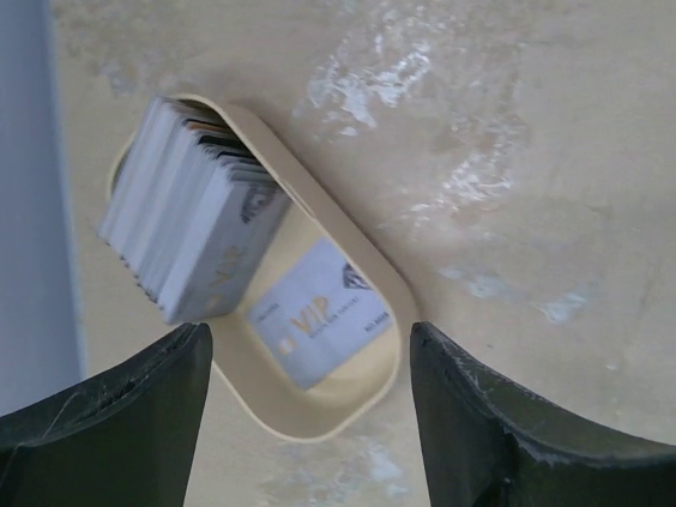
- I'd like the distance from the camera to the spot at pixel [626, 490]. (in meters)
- 0.045 meters or so.
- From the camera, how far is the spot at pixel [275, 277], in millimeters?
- Its depth is about 295 millimeters.
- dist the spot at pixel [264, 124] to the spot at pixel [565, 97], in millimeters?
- I get 156 millimeters.
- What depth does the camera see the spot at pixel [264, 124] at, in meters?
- It's about 0.290 meters away.
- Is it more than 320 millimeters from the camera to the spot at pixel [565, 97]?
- nope
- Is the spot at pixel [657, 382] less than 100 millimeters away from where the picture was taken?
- nope
